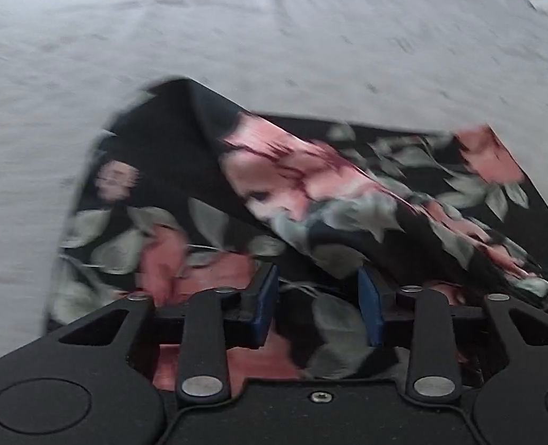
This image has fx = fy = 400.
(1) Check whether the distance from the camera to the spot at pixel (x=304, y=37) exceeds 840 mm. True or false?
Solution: false
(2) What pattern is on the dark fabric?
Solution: Pink flowers and grey-green leaves
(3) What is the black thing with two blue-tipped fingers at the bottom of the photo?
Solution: It is a robotic gripper.
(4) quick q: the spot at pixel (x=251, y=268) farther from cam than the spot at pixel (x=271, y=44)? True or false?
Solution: false
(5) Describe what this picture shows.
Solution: A black gripper with blue-tipped fingers is in front of a folded piece of black floral fabric lying on a pale grey surface.
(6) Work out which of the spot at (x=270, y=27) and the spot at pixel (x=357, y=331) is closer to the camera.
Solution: spot at pixel (x=357, y=331)
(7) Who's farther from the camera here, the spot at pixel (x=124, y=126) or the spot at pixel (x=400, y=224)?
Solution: spot at pixel (x=124, y=126)
